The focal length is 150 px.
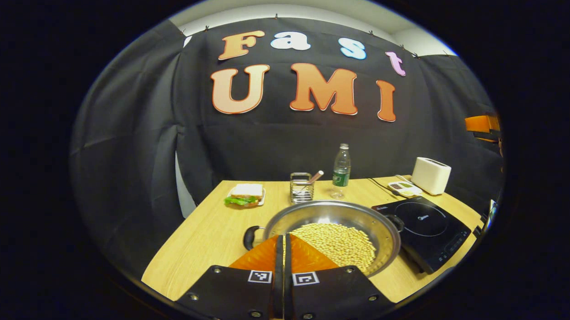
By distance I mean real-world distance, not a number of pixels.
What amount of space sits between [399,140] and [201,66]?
4.457 ft

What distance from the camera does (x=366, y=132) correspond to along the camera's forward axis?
724 millimetres

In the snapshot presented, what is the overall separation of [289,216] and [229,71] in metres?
0.808

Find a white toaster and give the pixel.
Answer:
(430, 175)

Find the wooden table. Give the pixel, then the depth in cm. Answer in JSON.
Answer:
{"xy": [207, 234], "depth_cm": 28.7}

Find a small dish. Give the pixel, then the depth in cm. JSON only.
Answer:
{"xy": [404, 188], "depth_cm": 50.3}

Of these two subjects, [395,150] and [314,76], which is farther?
[395,150]

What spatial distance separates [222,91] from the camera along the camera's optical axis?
2.084 ft

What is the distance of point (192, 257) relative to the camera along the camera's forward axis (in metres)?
0.193

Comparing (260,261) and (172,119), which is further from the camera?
(172,119)

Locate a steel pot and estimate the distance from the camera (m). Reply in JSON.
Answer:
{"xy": [330, 212], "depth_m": 0.326}

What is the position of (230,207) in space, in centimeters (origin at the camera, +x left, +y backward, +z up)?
(18.4, -43.9, -17.8)

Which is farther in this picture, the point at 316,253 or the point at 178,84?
the point at 178,84

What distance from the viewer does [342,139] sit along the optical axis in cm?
73.3

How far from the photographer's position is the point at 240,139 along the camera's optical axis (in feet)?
2.354

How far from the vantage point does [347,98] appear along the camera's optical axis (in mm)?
671

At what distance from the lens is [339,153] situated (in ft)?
1.658

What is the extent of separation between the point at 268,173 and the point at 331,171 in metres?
0.349

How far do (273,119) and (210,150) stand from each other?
0.411m

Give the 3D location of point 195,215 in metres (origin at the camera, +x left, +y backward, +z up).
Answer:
(0.276, -0.356, -0.193)

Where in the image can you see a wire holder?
(301, 187)

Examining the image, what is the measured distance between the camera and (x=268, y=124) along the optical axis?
0.700m

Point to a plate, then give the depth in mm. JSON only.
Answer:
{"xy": [262, 199], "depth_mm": 489}
